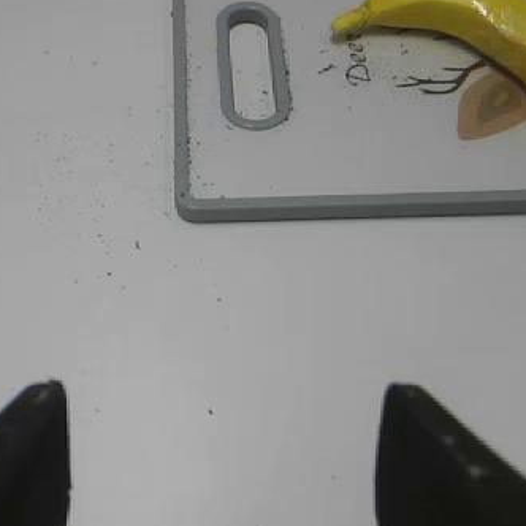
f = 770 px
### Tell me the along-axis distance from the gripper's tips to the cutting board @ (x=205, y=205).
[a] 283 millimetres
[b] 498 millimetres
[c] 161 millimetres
a

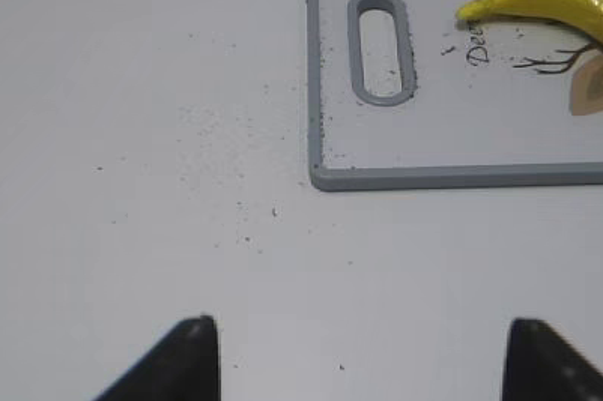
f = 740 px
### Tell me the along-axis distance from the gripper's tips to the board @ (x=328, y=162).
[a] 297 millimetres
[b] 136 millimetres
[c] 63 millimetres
a

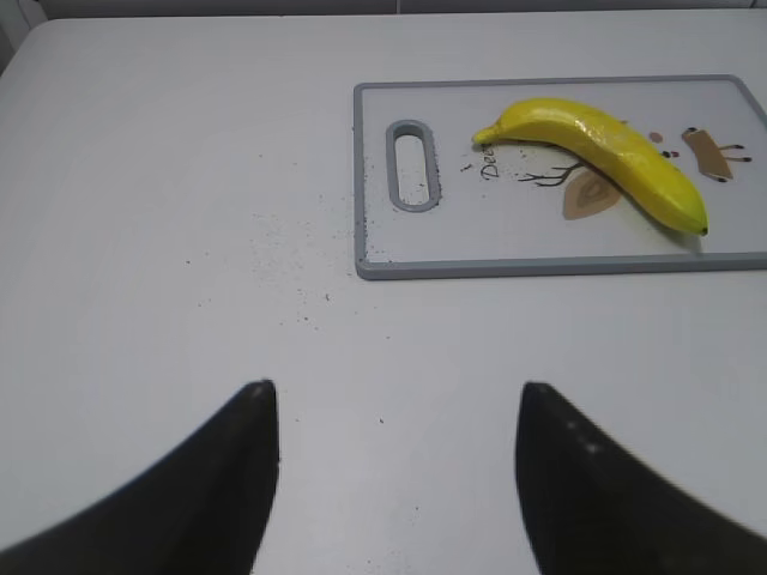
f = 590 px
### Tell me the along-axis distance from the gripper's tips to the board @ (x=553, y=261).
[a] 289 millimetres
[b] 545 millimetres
a

